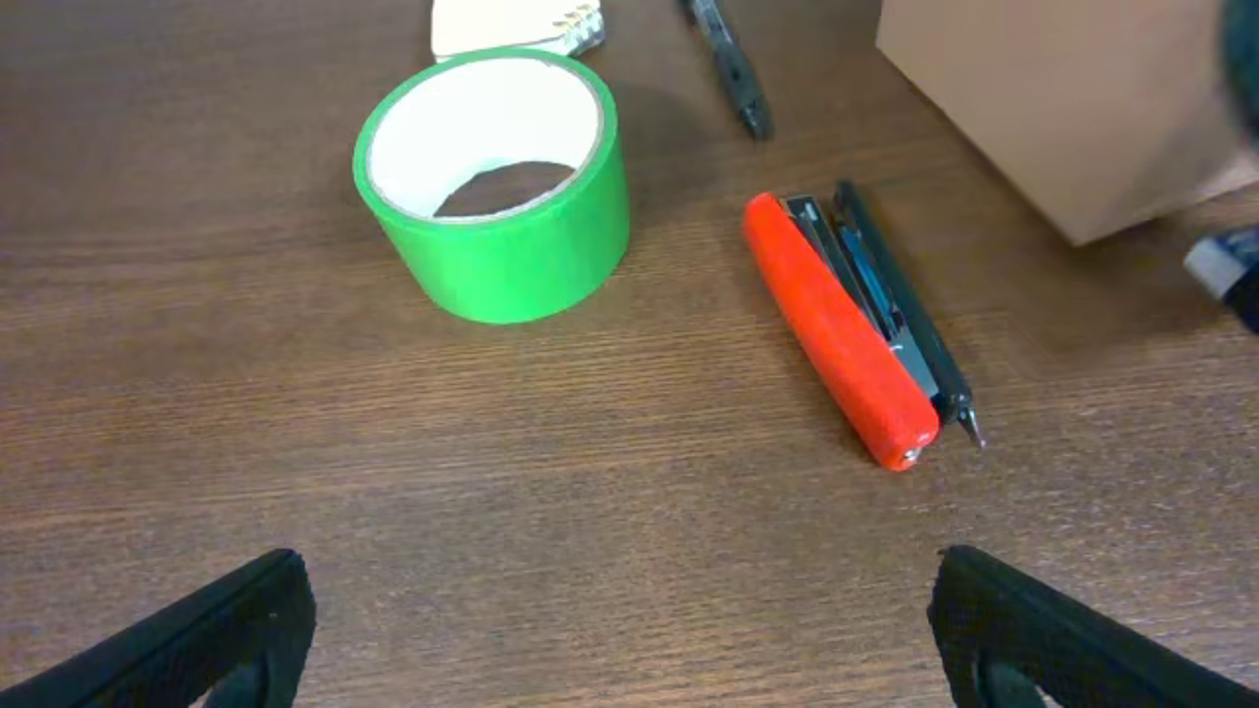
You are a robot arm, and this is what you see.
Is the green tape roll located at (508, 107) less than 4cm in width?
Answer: no
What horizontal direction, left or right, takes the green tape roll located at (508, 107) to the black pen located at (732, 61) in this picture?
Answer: right
